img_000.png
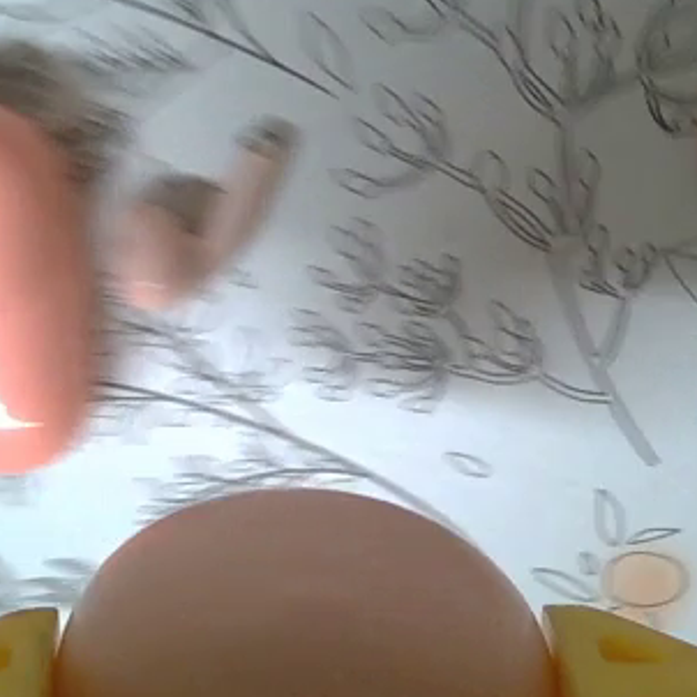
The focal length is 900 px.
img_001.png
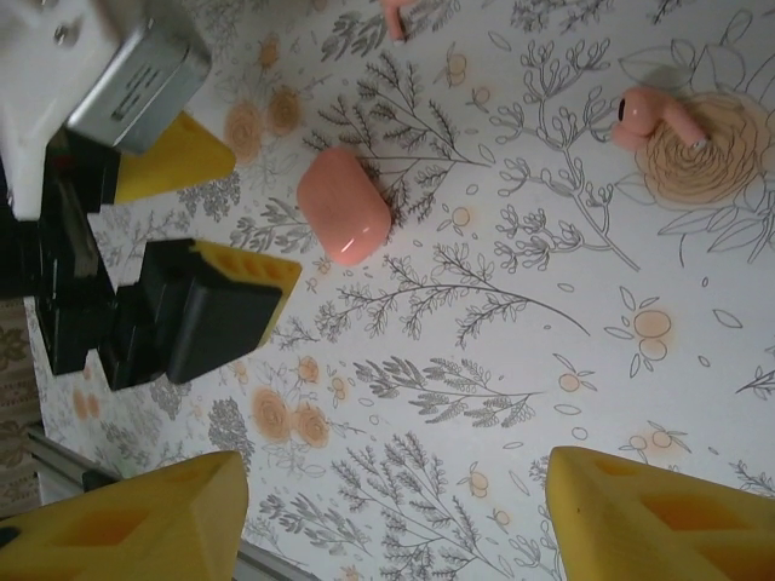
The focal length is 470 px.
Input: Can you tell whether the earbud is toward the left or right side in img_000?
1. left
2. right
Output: 1
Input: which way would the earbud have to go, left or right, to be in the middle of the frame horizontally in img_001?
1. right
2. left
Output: 2
